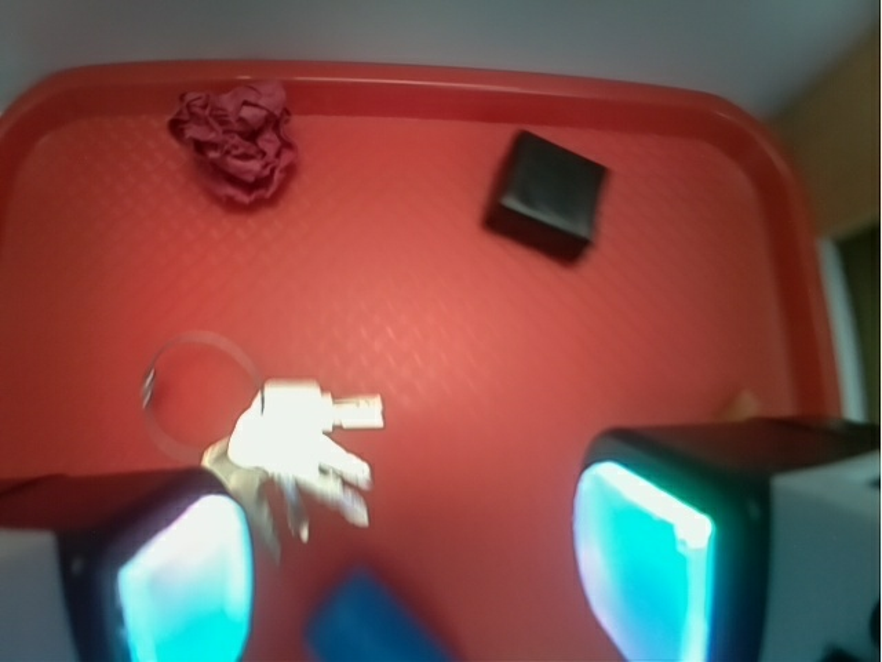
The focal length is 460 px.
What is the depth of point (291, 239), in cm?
20.8
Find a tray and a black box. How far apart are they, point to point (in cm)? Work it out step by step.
Tray: pixel (365, 283), depth ~ 20.7 cm
Black box: pixel (543, 206), depth ~ 20.2 cm
Gap across the image ~ 8.7 cm
Depth gap = 20.7 - 20.2 = 0.5 cm
Straight-line distance = sqrt(gap across the image**2 + depth gap**2) = sqrt(8.7**2 + 0.5**2) = 8.7 cm
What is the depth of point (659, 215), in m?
0.23
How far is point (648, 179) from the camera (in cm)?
23.0
